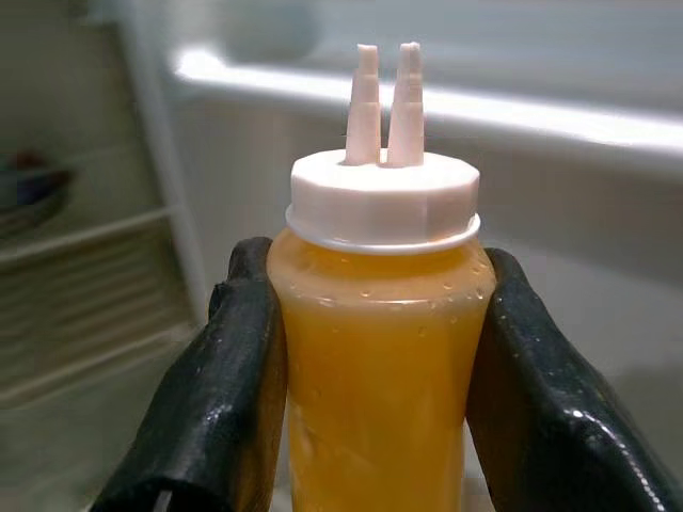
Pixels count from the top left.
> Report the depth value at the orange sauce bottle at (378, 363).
approximately 6.7 centimetres
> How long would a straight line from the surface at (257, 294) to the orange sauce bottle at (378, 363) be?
approximately 2.2 centimetres
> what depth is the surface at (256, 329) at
approximately 6.4 centimetres
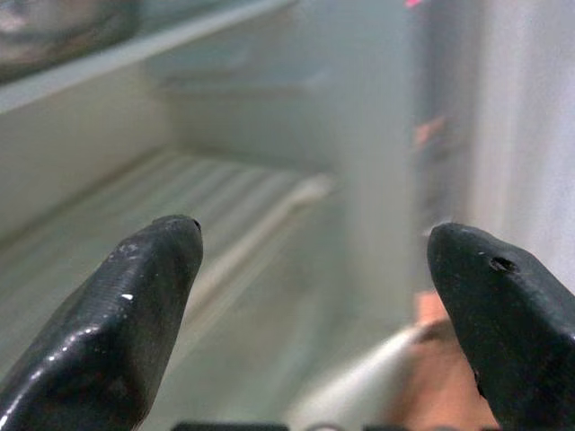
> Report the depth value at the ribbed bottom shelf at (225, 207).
approximately 36.1 centimetres
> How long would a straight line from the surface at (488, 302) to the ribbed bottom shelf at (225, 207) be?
approximately 30.7 centimetres
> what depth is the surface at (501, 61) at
approximately 24.4 centimetres
